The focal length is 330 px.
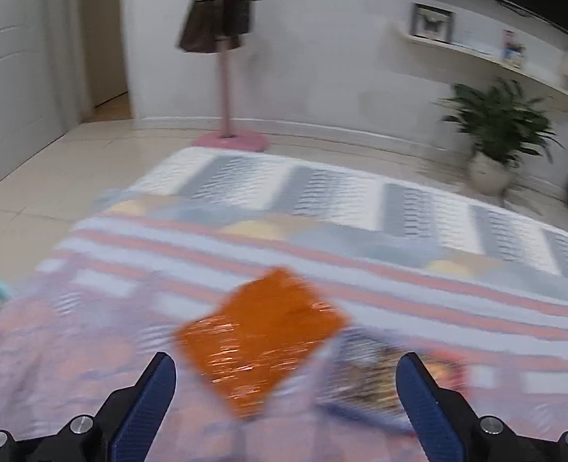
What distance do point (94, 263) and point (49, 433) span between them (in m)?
0.168

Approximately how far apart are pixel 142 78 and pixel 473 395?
1.994 metres

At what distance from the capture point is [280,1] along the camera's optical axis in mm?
1245

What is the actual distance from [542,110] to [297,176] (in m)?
1.516

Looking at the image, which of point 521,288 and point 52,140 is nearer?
point 521,288

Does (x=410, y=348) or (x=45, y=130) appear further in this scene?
(x=45, y=130)

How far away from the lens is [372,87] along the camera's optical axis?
139.9 cm

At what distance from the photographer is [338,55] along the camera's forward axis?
1348 millimetres

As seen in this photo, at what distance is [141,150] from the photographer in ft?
5.011

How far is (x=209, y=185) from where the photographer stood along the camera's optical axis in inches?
15.87

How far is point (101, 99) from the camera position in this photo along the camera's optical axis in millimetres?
2536

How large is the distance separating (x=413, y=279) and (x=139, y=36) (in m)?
1.886

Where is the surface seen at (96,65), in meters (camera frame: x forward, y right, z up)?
(2.336, -1.674, 1.557)

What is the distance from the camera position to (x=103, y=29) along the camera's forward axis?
7.449 feet

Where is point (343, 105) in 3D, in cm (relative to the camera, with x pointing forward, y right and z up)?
(149.0, 28.0, 61.6)

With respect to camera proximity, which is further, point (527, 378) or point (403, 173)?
point (403, 173)

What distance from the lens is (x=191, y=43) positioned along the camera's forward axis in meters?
1.140

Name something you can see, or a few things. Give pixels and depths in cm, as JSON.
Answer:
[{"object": "dark printed snack packet", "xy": [367, 370], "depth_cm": 18.3}, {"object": "shiny orange foil wrapper", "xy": [260, 341], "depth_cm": 21.6}]
